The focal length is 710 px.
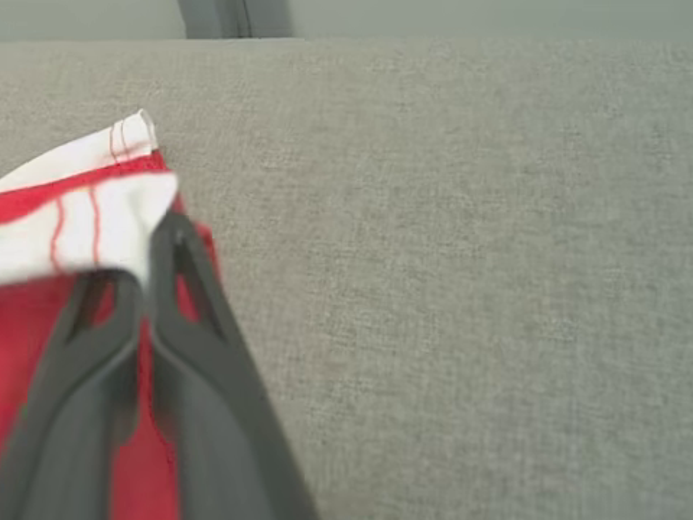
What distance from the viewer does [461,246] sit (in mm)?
281

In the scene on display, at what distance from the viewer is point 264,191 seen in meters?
0.298

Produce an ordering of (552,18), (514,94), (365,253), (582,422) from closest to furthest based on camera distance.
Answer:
(582,422) < (365,253) < (514,94) < (552,18)

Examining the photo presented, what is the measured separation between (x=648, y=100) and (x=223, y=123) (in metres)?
0.171

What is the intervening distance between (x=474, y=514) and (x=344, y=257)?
93 millimetres

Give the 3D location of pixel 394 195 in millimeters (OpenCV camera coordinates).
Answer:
(18, -25, 296)

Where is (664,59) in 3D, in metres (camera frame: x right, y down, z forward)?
(0.130, -0.085, 0.343)

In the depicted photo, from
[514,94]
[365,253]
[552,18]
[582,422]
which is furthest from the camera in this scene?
[552,18]

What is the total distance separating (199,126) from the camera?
0.326m

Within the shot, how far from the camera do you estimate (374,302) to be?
0.267 m

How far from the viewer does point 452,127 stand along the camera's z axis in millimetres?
319

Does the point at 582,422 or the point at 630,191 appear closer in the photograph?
the point at 582,422

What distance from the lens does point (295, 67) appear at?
0.361 metres

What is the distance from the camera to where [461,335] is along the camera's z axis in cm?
26.0

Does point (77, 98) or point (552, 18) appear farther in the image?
point (552, 18)

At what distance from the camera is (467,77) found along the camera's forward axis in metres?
0.343

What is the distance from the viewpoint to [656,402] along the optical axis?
249 mm

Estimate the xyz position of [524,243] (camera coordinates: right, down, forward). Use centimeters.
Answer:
(6.0, -0.7, 28.1)

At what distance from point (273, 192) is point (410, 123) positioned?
68 mm

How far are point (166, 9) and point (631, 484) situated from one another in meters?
0.611

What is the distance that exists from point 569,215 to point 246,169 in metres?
0.120

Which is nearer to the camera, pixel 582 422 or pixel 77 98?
pixel 582 422

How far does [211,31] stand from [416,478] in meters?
0.573
